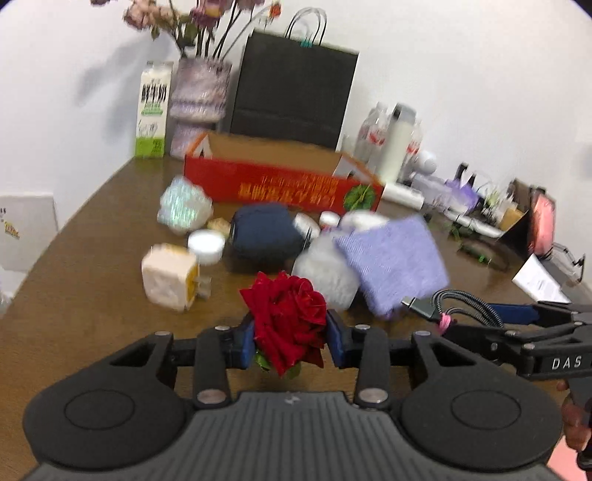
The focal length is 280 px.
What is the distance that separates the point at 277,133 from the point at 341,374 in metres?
0.55

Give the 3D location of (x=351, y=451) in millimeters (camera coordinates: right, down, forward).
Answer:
(11, 39, 41)

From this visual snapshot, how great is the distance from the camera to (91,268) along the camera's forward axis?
0.23m

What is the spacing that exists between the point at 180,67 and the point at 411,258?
0.59m

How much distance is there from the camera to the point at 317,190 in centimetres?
43.4

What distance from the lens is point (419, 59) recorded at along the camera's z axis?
0.63 m

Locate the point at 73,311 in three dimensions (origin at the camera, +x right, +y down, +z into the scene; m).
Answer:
(-0.196, 0.056, 0.183)

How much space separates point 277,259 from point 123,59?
0.70 metres

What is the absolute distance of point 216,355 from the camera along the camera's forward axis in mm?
82

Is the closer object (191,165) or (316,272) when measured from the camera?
(316,272)

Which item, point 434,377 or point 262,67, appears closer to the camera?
point 434,377

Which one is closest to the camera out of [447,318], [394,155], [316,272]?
[447,318]

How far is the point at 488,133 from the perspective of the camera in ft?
2.63

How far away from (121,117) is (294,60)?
0.48 metres

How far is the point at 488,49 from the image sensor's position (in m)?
0.61

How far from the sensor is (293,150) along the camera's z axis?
2.011ft

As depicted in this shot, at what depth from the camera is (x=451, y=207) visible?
2.279 ft

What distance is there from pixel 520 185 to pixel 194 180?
1.29 metres

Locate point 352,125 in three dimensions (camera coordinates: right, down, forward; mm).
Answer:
(172, -355, 731)

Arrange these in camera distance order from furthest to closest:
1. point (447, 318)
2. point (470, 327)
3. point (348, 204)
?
1. point (348, 204)
2. point (447, 318)
3. point (470, 327)

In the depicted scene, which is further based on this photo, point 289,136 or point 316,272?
point 289,136

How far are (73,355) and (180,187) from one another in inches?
8.52

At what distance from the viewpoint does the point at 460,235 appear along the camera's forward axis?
1.801 feet
